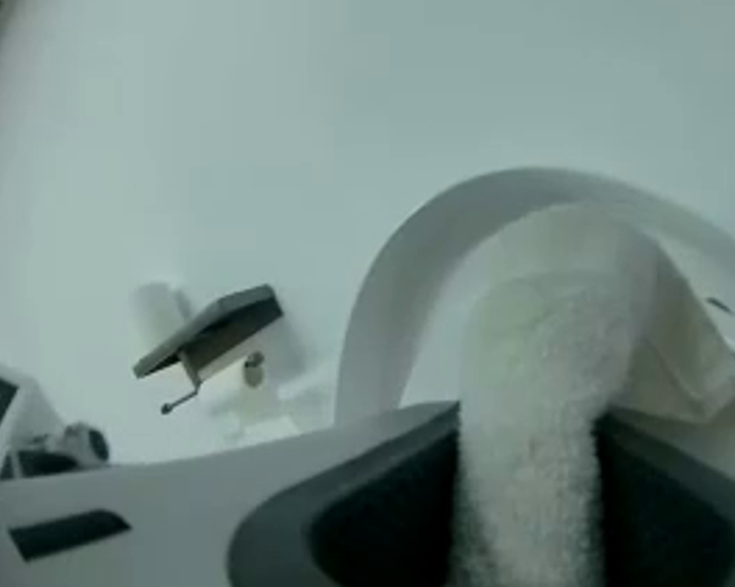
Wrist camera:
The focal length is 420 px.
Camera distance of the surface at (380, 237) (cm)? Roughly is fine. Answer: 53
Camera distance of the cloth at (547, 363) (cm)? Roughly is fine. Answer: 9
Camera distance of the surface at (366, 365) (cm)? Roughly is fine. Answer: 36
Camera distance of the surface at (346, 82) (cm)? Roughly is fine. Answer: 51
